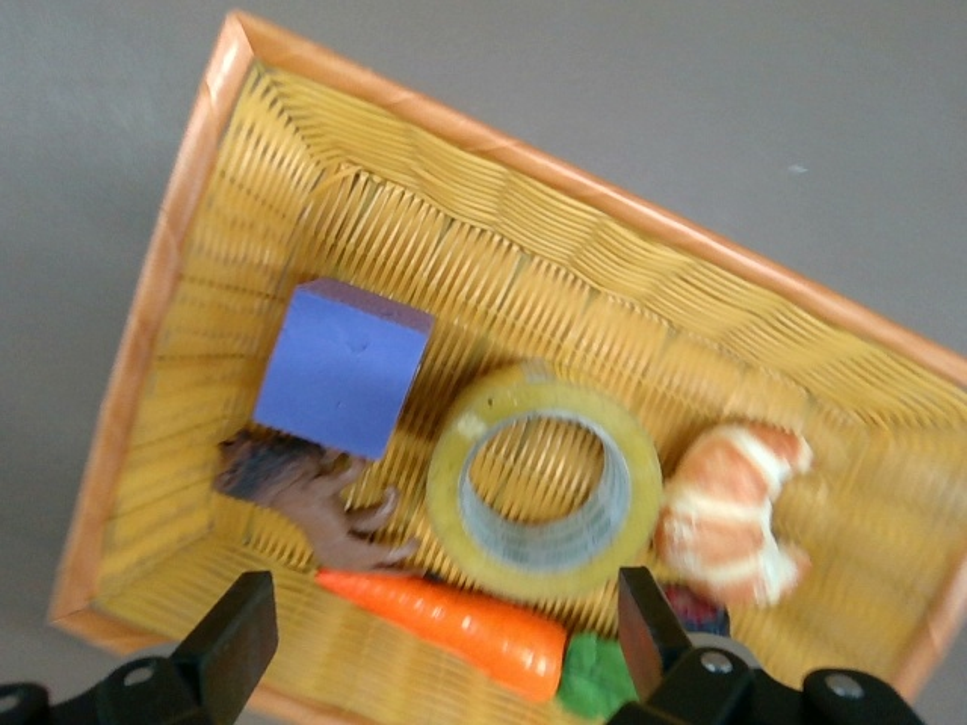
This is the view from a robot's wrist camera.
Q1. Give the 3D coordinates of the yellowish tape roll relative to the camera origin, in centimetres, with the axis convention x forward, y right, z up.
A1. 29.5, 2.2, -10.0

